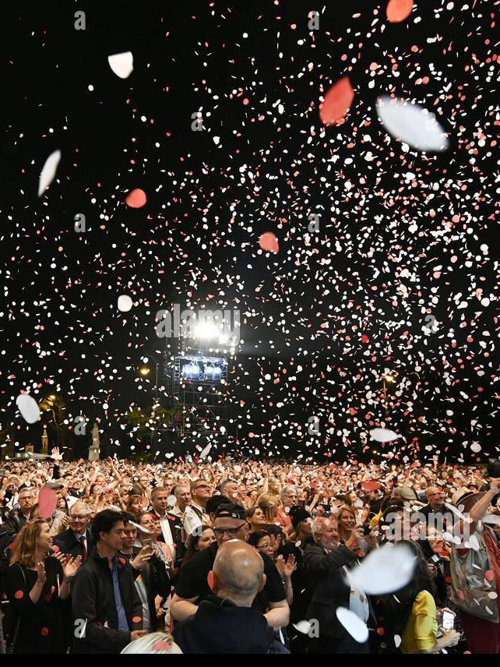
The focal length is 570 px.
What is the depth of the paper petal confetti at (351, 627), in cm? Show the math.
Edges: (338, 608), (367, 640)
True size ≈ 31.3 cm
Size in pixels = sqrt((367 - 338)^2 + (640 - 608)^2) = 43 px
Distance from the camera = focal length * true size / size in pixels = 570 * 31.3 / 43 = 414.9 cm
